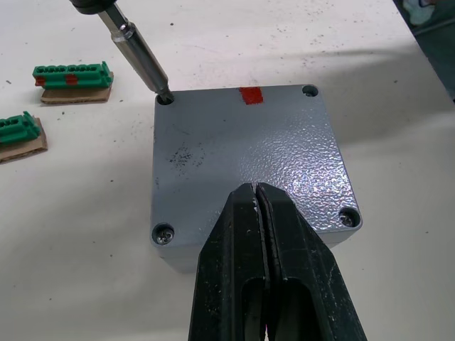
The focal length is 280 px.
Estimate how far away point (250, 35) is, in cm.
23.7
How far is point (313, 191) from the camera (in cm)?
10.6
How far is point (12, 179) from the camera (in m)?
0.17
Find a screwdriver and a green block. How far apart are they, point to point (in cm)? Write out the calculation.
Screwdriver: pixel (125, 35), depth ≈ 8.9 cm
Green block: pixel (81, 76), depth ≈ 18.8 cm
Offset in the image plane ≈ 7.0 cm
Depth offset = 18.8 − 8.9 = 9.9 cm
Total distance = √(offset in the image plane² + depth offset²) = √(7.0² + 9.9²) = 12.1 cm
